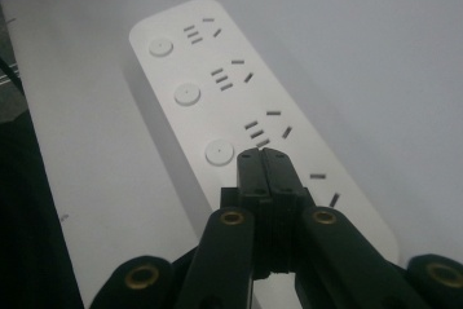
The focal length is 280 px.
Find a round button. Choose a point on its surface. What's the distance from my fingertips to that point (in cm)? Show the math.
Where the fingertips would meet: at (252, 170), depth ≈ 11.2 cm
Round button: at (219, 150), depth ≈ 14.5 cm
Forward = object depth - fingertip depth = 14.5 - 11.2 = 3.3 cm
Right of the fingertips ≈ -1.4 cm
Down from the fingertips ≈ -0.8 cm
Straight-line distance = √(forward² + right² + down²) = √(3.3² + (-1.4)² + (-0.8)²) = 3.7 cm
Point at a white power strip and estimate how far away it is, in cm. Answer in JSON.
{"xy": [233, 111], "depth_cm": 15.6}
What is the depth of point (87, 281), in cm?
15.3
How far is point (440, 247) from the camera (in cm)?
15.0
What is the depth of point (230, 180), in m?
0.14
